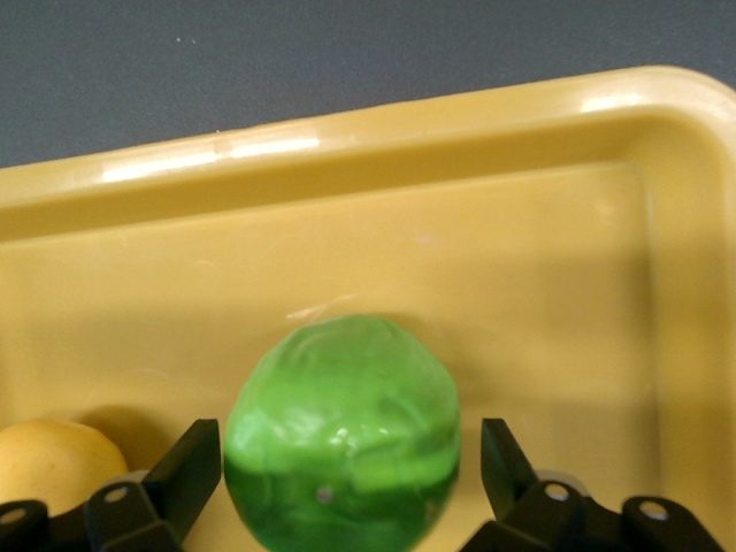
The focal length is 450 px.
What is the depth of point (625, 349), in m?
0.168
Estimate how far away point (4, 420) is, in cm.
20.5
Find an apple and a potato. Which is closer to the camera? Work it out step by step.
Apple: at (343, 431), depth ≈ 11.4 cm
Potato: at (52, 460), depth ≈ 15.9 cm
Compare the depths: 11.4 < 15.9
Closer: apple
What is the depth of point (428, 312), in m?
0.176
